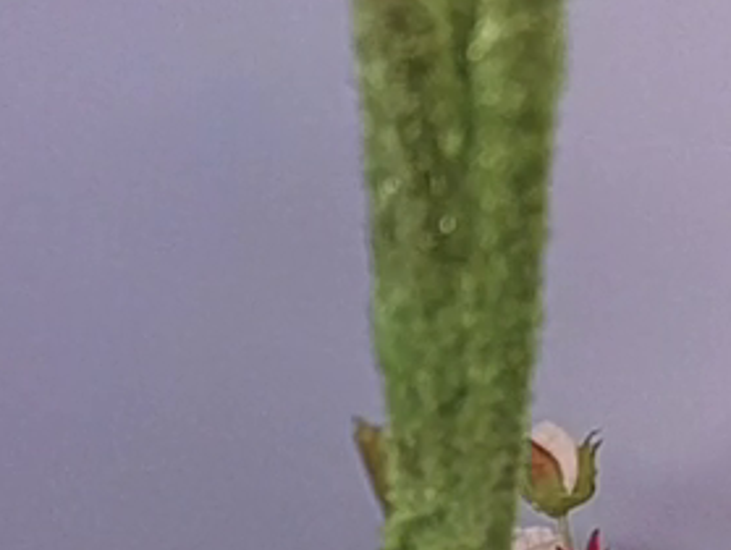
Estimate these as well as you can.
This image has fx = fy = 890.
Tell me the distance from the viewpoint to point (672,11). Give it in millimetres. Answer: Roughly 506 millimetres.
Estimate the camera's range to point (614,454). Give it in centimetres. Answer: Looks like 55.0 centimetres.
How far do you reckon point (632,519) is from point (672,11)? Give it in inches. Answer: The distance is about 12.8 inches.
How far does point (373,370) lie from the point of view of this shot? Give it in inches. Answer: Somewhere near 23.8 inches.
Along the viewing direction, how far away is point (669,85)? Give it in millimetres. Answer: Approximately 513 millimetres.
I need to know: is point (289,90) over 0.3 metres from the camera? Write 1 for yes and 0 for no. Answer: 1
